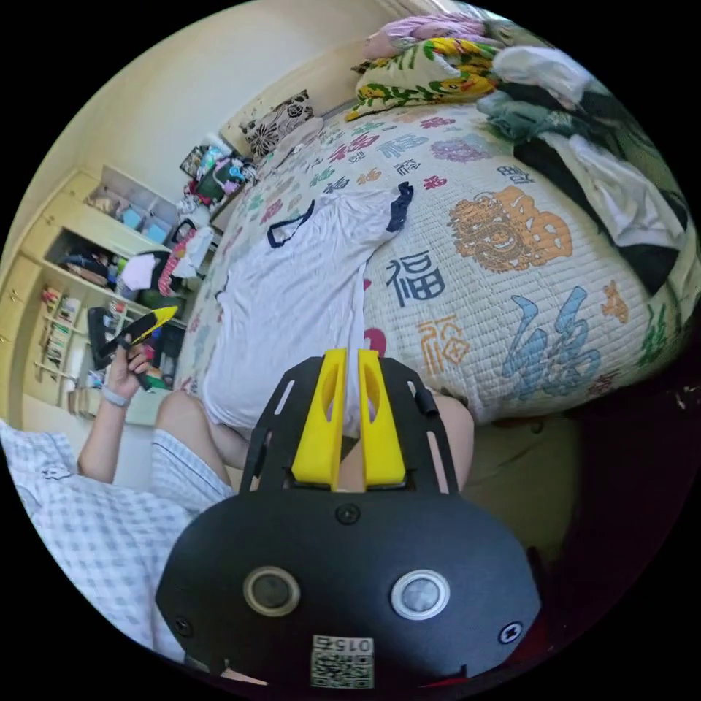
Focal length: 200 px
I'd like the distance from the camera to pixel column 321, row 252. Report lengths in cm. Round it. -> 33 centimeters
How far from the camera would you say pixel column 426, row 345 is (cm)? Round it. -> 20 centimeters
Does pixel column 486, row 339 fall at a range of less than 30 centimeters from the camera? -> yes
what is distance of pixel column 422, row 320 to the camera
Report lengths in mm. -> 208 millimeters
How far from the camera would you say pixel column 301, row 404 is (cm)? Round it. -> 8 centimeters
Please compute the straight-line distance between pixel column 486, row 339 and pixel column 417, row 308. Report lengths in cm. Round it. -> 8 centimeters
